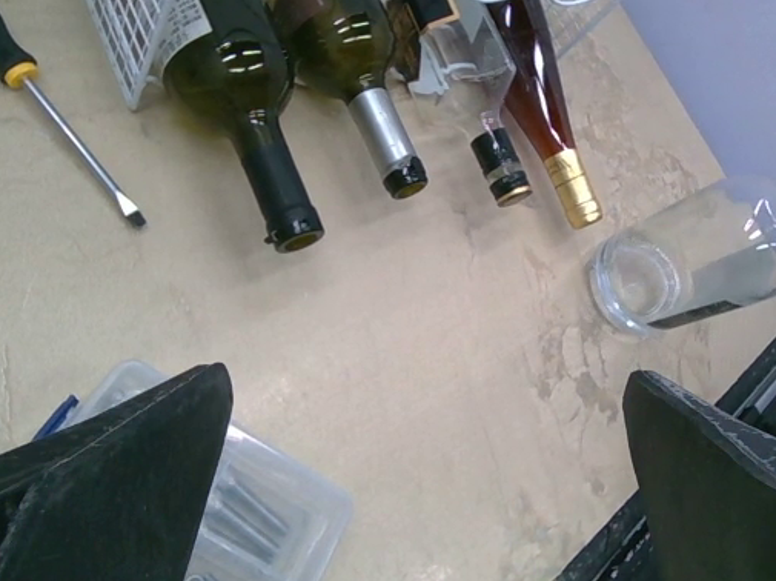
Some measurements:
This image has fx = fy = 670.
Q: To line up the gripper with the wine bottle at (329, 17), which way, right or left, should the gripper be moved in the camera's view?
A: Left
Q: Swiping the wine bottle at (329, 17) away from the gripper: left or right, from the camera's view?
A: Left
